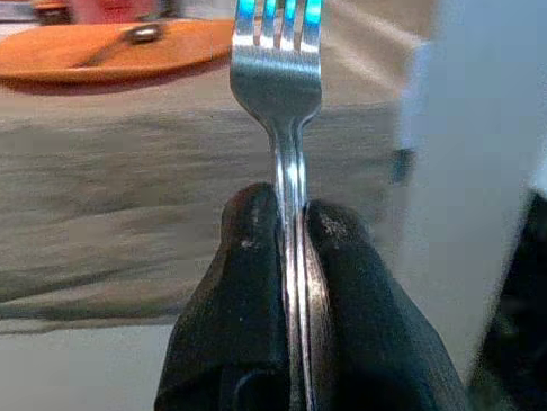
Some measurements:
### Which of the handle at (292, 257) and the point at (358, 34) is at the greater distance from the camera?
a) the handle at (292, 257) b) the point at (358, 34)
b

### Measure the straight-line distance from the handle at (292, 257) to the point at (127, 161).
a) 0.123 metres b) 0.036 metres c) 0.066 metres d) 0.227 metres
d

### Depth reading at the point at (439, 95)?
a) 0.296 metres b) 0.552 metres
a

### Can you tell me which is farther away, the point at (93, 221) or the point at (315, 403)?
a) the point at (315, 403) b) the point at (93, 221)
b

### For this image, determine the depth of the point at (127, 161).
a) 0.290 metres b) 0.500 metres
a

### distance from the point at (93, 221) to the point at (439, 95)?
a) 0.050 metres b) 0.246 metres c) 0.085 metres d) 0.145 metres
b

